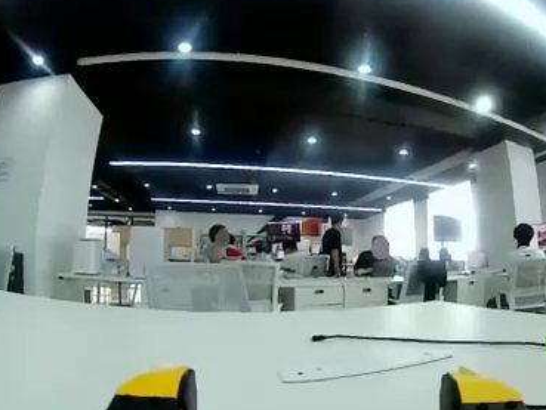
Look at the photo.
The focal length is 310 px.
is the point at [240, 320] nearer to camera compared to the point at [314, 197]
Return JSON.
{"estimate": true}
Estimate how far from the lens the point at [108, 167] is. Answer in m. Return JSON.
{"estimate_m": 5.29}
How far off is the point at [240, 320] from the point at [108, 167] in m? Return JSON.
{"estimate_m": 5.46}
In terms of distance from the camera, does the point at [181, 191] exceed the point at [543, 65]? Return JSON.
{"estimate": true}
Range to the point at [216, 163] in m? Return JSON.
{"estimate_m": 5.11}
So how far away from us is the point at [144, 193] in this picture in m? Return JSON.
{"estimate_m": 5.67}
